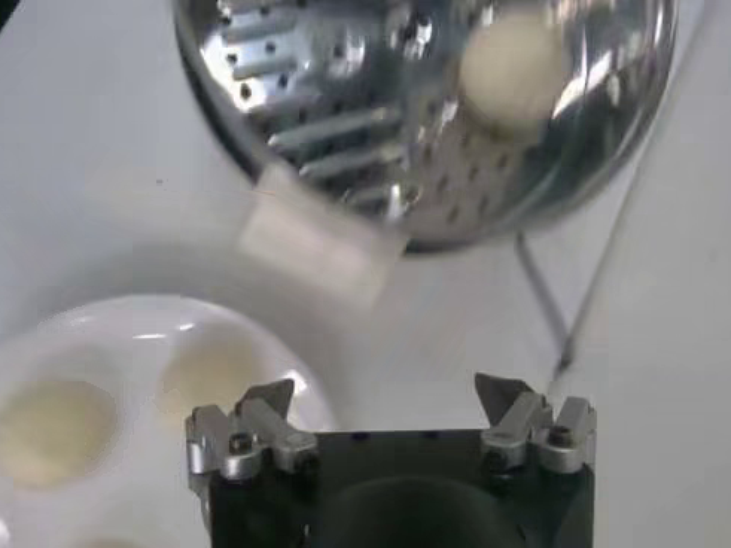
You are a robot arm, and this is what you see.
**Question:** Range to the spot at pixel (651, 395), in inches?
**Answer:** 20.3 inches

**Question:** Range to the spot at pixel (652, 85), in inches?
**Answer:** 11.6 inches

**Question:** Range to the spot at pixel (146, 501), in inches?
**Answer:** 16.3 inches

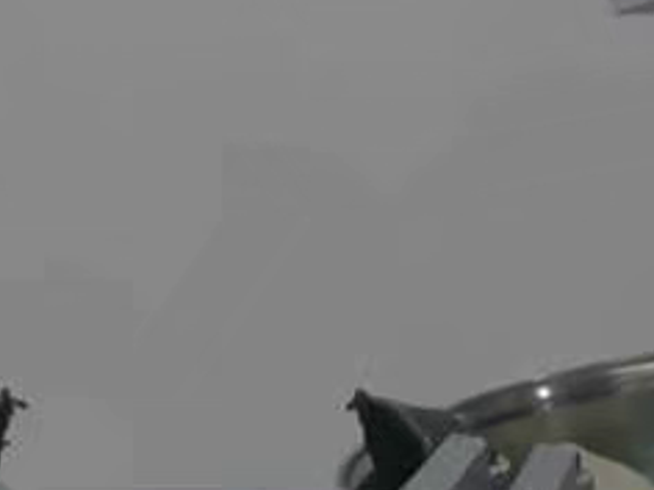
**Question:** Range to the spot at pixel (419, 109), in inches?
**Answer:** 28.9 inches

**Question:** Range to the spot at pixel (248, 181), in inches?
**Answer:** 27.1 inches

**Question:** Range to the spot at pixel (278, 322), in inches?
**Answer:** 27.3 inches

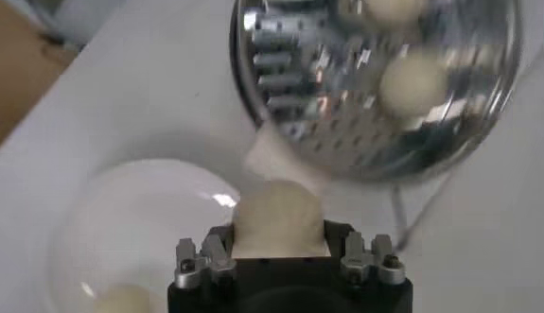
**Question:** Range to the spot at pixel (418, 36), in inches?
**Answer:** 14.7 inches

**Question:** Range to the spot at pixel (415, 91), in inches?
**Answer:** 13.3 inches

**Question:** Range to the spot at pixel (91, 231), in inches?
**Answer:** 17.7 inches

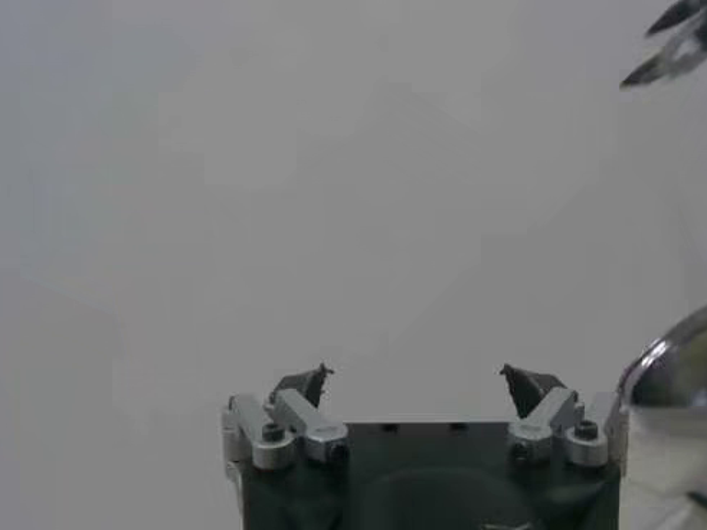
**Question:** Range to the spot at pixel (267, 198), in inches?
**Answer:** 26.0 inches

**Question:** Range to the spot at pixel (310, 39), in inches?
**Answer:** 26.7 inches

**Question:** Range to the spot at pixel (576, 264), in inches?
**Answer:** 24.1 inches

